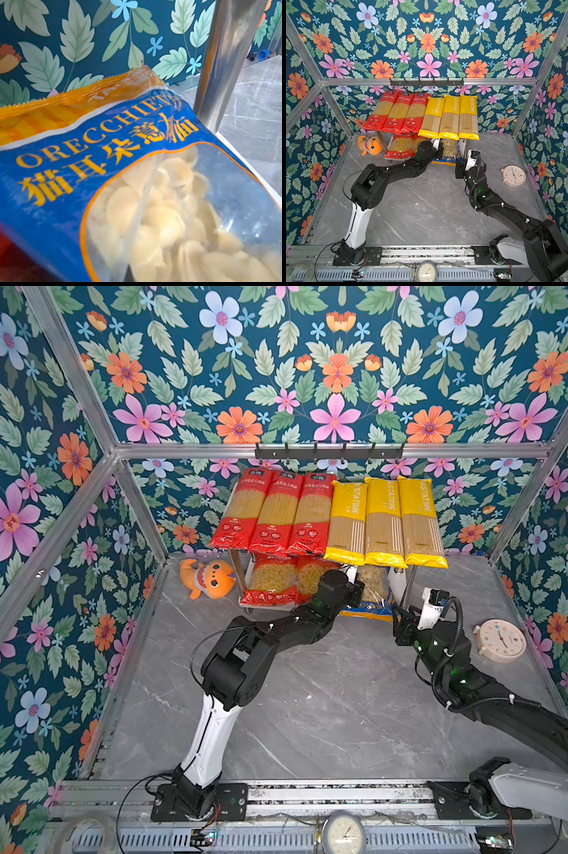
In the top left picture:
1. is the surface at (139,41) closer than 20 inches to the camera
yes
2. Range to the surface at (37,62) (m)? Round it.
0.31 metres
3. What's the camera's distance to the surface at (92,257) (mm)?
97 millimetres
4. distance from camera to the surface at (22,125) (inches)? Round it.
6 inches
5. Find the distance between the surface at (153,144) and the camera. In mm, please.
154 millimetres
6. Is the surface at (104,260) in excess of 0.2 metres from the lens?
no
